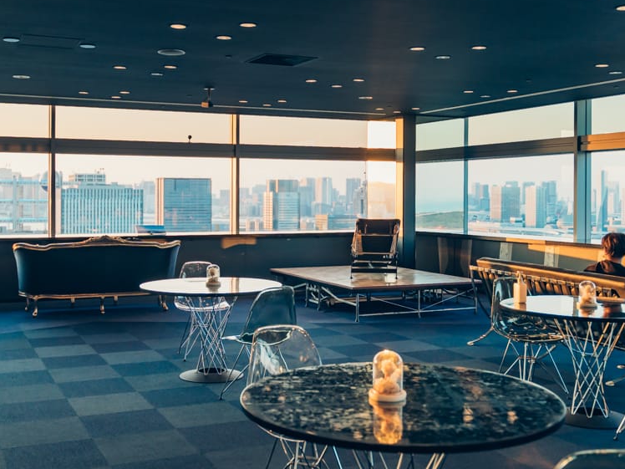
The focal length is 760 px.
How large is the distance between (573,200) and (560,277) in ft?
14.8

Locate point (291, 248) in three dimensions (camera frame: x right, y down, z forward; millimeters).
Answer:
(-356, 231, 12627)

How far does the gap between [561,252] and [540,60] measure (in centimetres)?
381

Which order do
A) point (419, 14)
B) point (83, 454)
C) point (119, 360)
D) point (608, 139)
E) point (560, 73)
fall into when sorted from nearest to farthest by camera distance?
point (83, 454) → point (419, 14) → point (119, 360) → point (560, 73) → point (608, 139)

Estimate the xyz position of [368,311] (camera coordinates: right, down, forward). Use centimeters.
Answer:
(72, 100, 1009)

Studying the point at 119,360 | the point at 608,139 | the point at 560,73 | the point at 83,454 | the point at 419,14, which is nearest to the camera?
the point at 83,454

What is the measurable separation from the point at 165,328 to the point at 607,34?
5573 millimetres

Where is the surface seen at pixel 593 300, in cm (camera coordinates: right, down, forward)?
(191, 45, 529)

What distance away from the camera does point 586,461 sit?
204 centimetres

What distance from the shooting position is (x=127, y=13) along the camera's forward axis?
5799mm

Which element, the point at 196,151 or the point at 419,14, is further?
the point at 196,151

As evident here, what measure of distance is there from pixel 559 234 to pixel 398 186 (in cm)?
277

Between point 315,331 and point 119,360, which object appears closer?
point 119,360

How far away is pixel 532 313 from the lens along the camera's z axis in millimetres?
5022

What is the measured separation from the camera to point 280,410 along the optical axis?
2.62m

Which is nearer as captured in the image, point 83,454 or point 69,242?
point 83,454

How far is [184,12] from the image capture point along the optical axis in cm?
576

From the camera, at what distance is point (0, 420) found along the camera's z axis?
16.8ft

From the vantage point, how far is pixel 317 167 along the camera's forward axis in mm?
13044

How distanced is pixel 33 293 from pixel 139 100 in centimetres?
310

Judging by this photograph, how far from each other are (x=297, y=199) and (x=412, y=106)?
8.22ft

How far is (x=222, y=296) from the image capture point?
20.0ft

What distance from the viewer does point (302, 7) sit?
5609 mm
